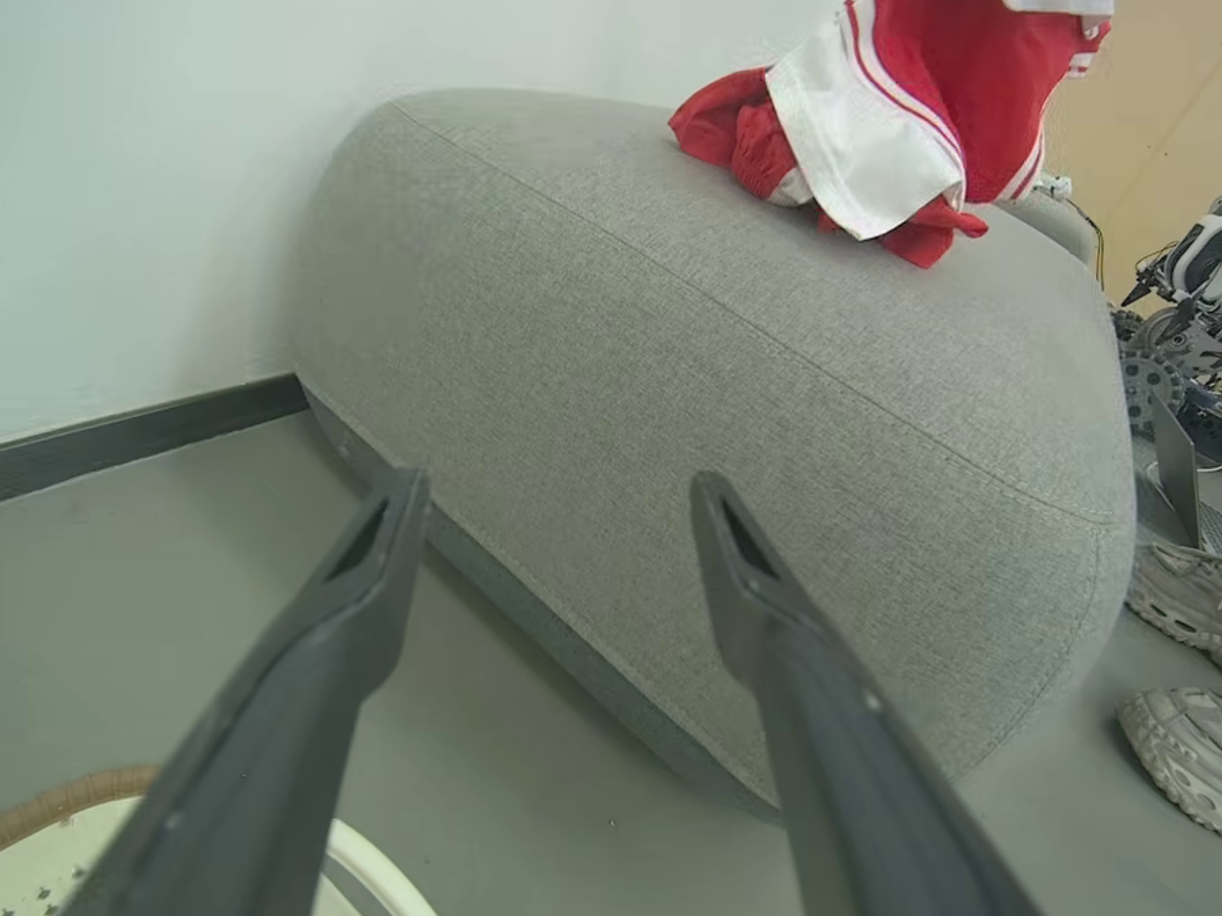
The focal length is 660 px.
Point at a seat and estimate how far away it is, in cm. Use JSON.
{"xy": [766, 359], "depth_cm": 32.1}
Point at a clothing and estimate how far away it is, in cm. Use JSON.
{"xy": [900, 87], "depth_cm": 34.1}
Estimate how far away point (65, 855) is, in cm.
23.4
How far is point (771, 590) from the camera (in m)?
0.09
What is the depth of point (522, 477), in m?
0.40
